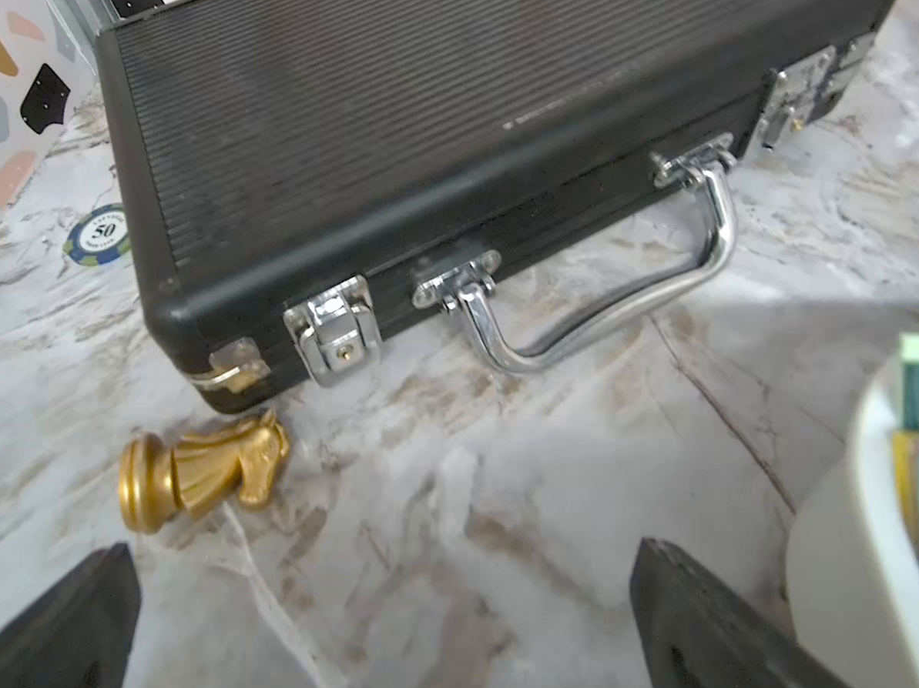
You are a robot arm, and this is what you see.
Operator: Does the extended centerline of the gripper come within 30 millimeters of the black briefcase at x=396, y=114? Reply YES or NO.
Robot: NO
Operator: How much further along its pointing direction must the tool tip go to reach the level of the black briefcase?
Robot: about 126 millimeters
